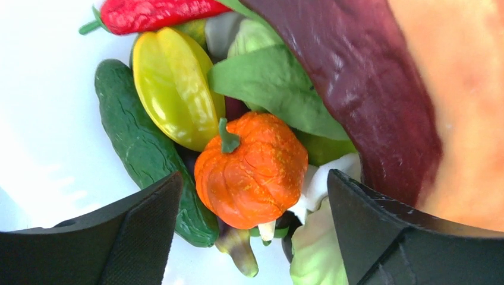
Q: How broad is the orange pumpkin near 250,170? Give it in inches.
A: About 2.7 inches, judging by the image.
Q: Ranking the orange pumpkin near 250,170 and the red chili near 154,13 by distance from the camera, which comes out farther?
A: Farther: the red chili
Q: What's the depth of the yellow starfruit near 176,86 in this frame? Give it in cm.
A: The depth is 17.8 centimetres.
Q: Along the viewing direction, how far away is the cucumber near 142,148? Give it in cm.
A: Roughly 18.5 centimetres.
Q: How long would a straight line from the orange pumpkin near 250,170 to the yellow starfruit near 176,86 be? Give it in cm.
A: My estimate is 8.2 centimetres.
